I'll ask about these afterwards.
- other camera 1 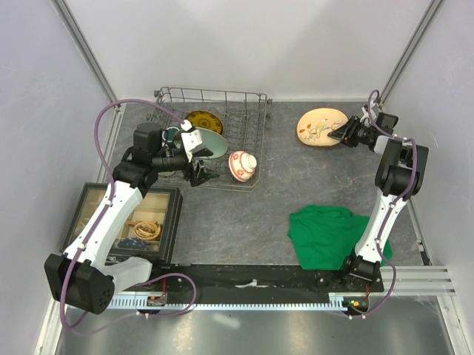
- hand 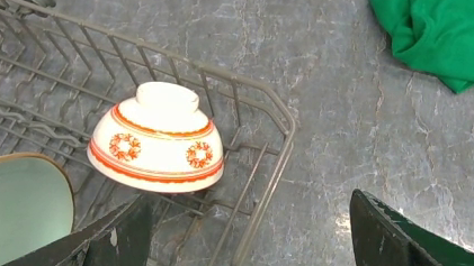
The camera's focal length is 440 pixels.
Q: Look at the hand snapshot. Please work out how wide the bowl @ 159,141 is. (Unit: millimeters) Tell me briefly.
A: About 102mm, judging by the image.
